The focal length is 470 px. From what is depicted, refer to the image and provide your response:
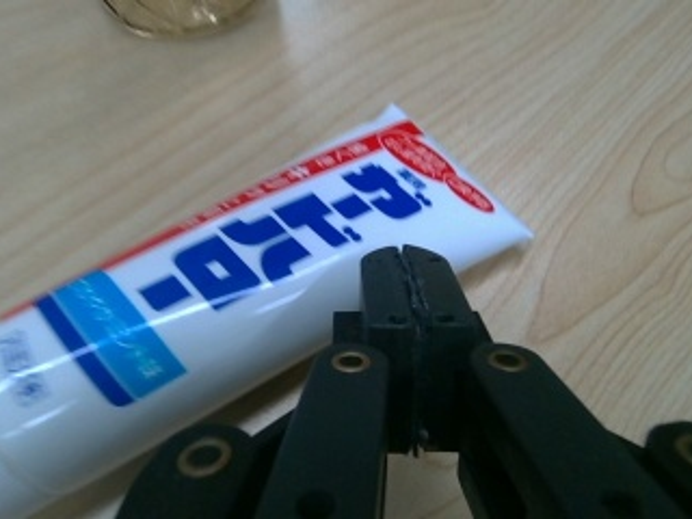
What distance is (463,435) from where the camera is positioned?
0.076m

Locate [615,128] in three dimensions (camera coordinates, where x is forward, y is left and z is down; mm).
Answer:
(158, -92, -45)

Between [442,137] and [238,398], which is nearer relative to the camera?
[238,398]

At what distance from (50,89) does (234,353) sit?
134 mm

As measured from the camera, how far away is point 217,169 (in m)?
0.152

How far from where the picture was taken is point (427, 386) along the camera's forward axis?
0.251ft

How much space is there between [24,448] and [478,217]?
0.115 metres

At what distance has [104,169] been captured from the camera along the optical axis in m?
0.153

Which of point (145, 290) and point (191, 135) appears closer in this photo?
point (145, 290)

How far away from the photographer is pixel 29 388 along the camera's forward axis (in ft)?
0.297

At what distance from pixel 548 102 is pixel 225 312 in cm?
13.3

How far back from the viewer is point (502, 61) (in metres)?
0.173

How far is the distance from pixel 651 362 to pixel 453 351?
3.17 inches

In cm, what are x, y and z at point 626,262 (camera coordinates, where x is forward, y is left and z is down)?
(13.6, -8.2, 0.1)

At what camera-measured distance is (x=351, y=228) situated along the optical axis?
108 millimetres

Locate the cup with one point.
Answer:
(180, 11)

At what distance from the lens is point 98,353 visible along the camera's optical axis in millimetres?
93

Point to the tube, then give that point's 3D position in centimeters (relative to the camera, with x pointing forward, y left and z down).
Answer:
[217,293], at (10.2, 2.8, 0.7)

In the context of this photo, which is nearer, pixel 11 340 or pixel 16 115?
pixel 11 340
